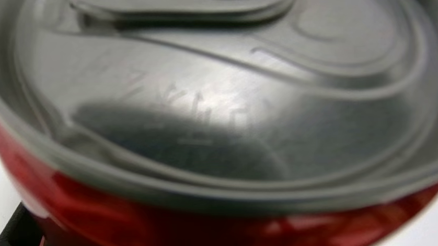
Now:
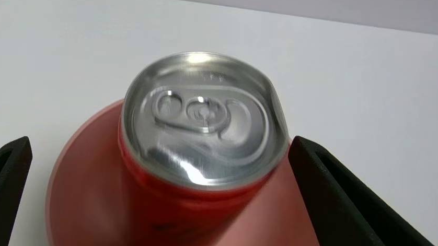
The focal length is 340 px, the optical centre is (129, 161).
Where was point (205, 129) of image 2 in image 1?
moved
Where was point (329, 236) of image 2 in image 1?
on the gripper
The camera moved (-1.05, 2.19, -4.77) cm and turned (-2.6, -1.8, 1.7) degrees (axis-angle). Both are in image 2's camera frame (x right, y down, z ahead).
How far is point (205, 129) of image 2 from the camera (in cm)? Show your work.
In image 1: it moved, so can't triangulate
Depth ≈ 12.1 cm
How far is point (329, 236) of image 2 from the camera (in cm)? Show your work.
In image 1: it moves with the camera, so can't triangulate
Depth ≈ 9.2 cm
